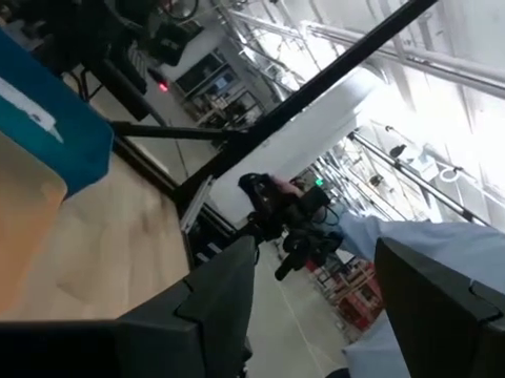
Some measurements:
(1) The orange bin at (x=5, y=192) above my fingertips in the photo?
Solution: yes
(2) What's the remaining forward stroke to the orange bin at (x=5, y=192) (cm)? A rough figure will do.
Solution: 16 cm
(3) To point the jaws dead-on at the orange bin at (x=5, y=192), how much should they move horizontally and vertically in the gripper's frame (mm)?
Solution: 242 mm to the left and 40 mm down
